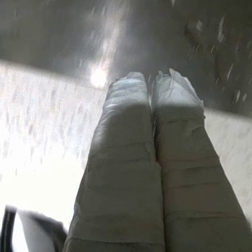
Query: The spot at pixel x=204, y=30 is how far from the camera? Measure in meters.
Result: 0.536 m
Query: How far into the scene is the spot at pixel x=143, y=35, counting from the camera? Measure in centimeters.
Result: 53.2 cm
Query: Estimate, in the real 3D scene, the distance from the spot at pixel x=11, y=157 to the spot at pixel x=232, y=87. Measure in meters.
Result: 0.340 m
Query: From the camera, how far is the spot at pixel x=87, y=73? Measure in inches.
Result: 20.3 in
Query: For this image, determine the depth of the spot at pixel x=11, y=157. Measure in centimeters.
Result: 26.7 cm
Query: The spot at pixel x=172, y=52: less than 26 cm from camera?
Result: no
